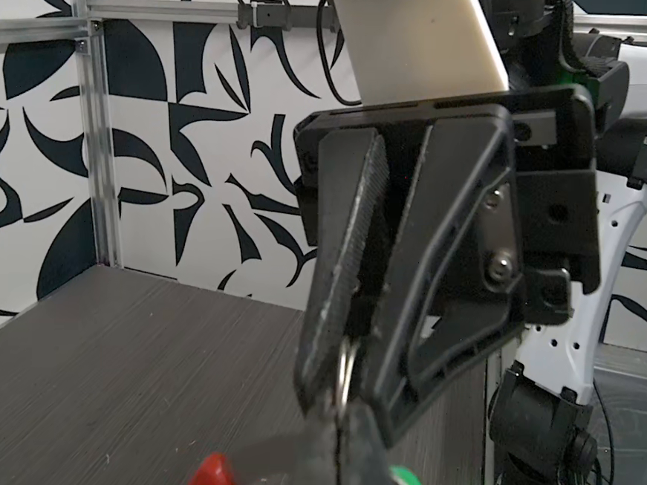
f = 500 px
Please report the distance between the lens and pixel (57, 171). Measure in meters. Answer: 0.883
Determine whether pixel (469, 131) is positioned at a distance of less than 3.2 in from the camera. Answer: no
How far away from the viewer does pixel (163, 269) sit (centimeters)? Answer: 101.6
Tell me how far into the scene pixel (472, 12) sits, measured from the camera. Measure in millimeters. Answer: 136
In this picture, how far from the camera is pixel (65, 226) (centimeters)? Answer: 92.7
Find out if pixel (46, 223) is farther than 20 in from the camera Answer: yes
